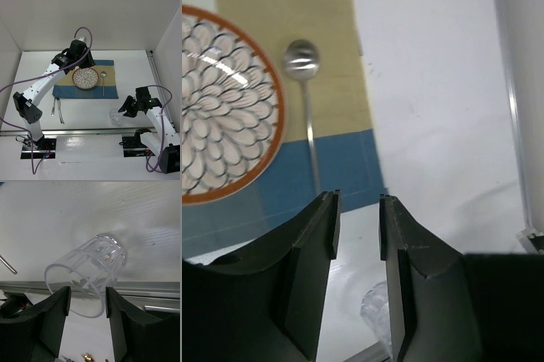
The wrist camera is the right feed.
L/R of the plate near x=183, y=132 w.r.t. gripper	left
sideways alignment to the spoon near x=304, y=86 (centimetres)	left 8.4
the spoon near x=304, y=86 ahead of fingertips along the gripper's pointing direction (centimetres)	27.0
